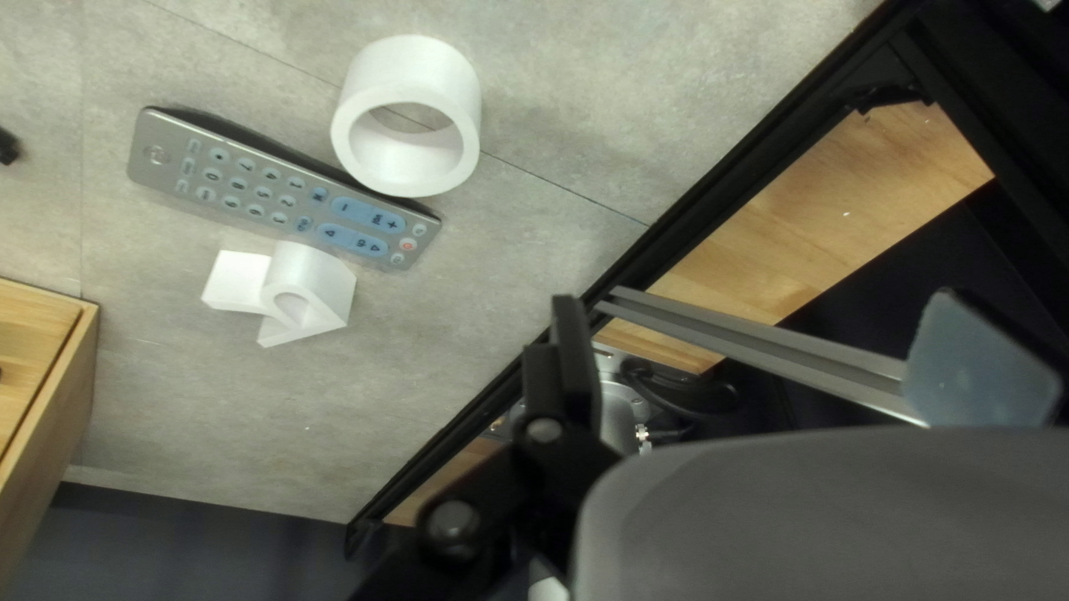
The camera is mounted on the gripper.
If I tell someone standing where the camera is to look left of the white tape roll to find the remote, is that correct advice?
Yes
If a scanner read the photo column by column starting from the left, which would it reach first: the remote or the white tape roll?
The remote
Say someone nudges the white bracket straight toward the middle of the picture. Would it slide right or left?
Right
